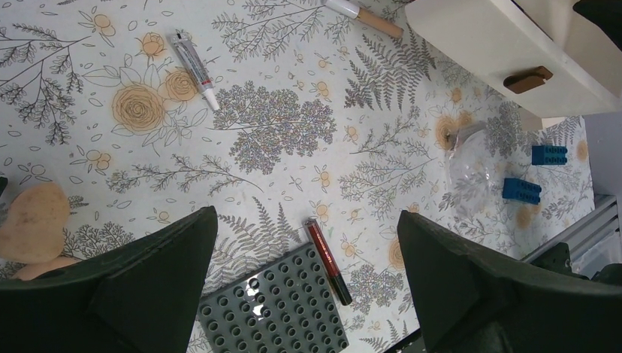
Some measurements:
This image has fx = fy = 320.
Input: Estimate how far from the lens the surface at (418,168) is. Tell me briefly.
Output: 16.3 inches, roughly.
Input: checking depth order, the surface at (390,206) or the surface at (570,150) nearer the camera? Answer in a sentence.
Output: The surface at (390,206) is the nearer one.
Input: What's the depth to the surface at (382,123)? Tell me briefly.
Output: 15.2 inches, roughly.
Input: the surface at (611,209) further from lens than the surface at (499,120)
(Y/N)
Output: Y
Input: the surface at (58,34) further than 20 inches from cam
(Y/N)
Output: N
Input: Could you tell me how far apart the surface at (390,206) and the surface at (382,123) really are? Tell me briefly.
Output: About 4.0 inches apart.
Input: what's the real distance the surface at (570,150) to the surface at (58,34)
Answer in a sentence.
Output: The distance is about 29.5 inches.
